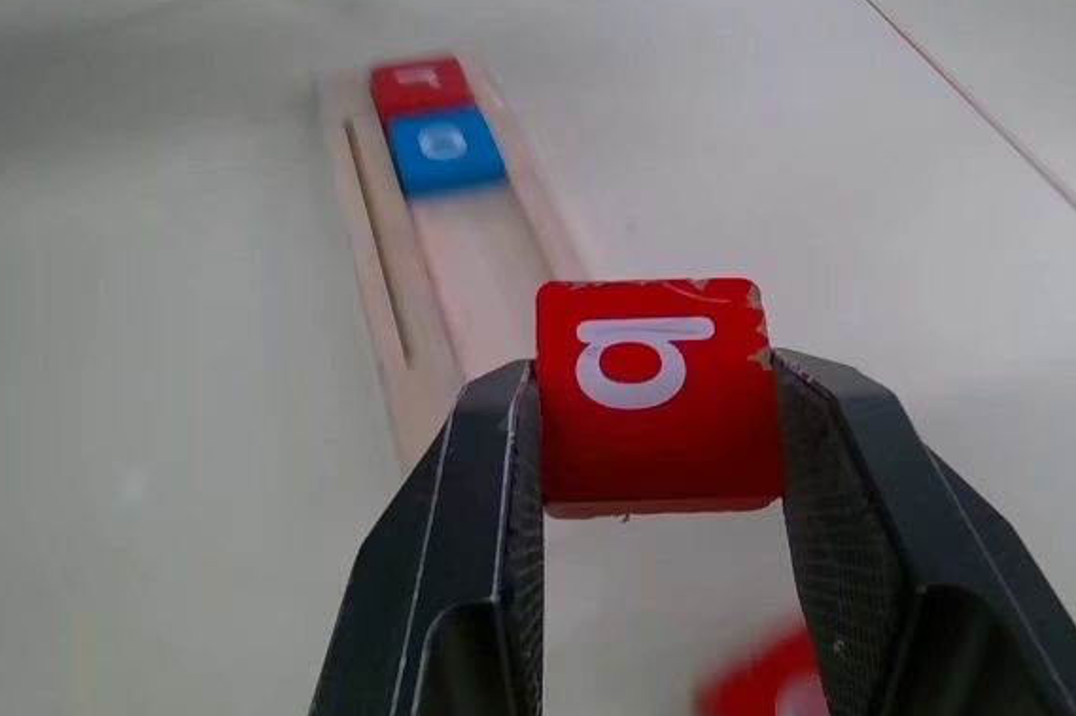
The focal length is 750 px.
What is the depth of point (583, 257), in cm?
21.6
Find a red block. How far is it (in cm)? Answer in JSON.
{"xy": [657, 382], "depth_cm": 9.8}
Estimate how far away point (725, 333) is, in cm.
10.1
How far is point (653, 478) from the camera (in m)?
0.092
